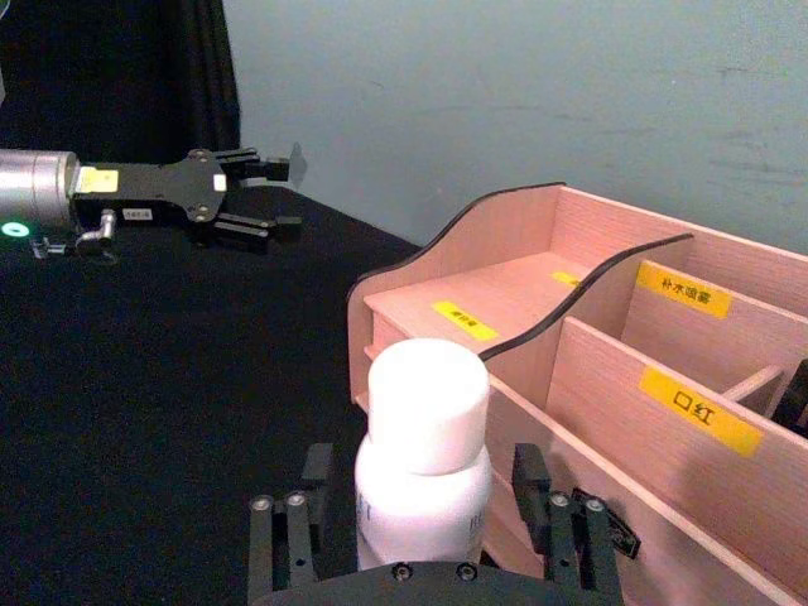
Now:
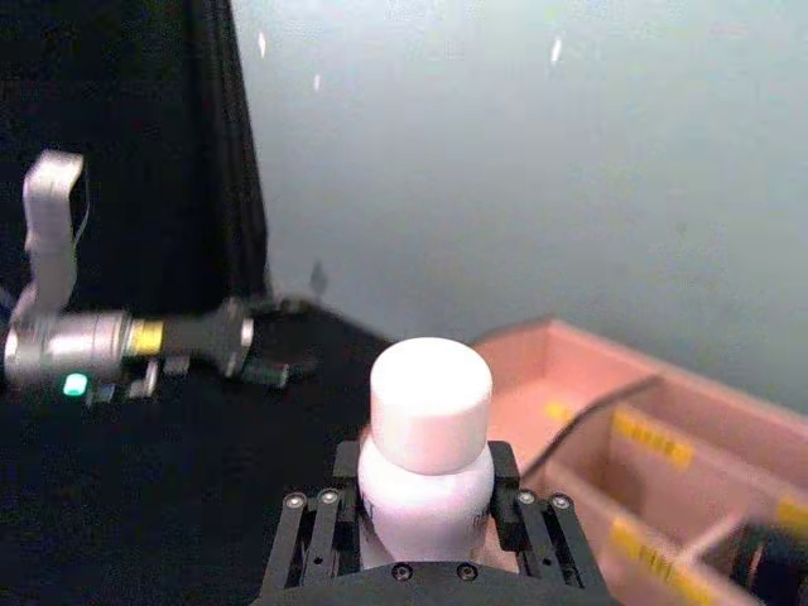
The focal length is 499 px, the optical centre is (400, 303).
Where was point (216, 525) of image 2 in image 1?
[188, 391]
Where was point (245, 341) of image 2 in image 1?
[218, 187]
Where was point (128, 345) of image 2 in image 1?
[77, 185]
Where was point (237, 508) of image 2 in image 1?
[211, 375]
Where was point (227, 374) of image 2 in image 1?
[198, 219]
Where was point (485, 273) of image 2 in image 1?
[486, 143]
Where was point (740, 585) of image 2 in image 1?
[783, 424]
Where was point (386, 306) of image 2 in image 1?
[372, 188]
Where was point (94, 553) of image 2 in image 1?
[50, 415]
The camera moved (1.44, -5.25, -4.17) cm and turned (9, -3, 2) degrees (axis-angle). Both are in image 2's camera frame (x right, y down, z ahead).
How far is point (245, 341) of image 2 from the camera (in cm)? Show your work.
In image 1: (218, 187)
Lens distortion: small
With the camera's turn undone = (218, 187) rotated by (-9, 3, -2) degrees = (248, 274)
Parallax in y = 274 − 341 = -67 px
Pixels from centre = 274 − 303 = -29 px
Depth = (focal length × move down − pixels from centre × move ahead) / parallax = (499 × (-5.25) − (-29) × (-4.17)) / (-67) = (-2619.75 − 120.93) / (-67) = -2740.68 / (-67) = 40.9 cm
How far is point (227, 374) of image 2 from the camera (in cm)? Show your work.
In image 1: (198, 219)
Lens distortion: small
With the camera's turn undone = (198, 219) rotated by (-9, 3, -2) degrees = (229, 305)
Parallax in y = 305 − 374 = -69 px
Pixels from centre = 305 − 303 = 2 px
Depth = (focal length × move down − pixels from centre × move ahead) / parallax = (499 × (-5.25) − 2 × (-4.17)) / (-69) = (-2619.75 − (-8.34)) / (-69) = -2611.41 / (-69) = 37.8 cm
